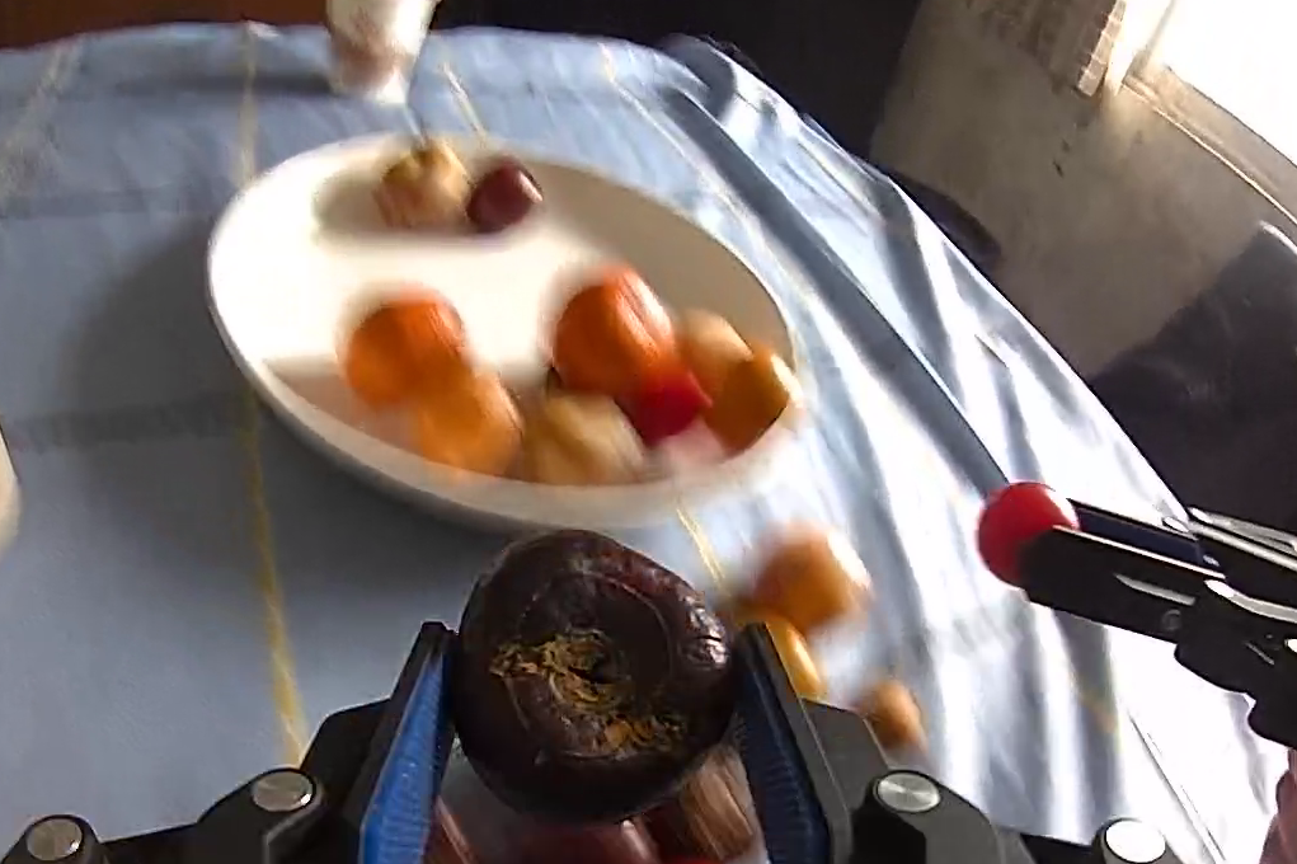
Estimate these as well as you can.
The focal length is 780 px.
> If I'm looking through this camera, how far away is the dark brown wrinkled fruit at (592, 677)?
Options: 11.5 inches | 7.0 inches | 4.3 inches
4.3 inches
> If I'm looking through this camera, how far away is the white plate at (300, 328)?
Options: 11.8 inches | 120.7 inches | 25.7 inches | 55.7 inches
11.8 inches
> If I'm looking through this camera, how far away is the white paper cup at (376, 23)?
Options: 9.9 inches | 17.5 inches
17.5 inches
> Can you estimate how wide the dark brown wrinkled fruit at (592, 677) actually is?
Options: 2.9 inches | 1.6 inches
1.6 inches
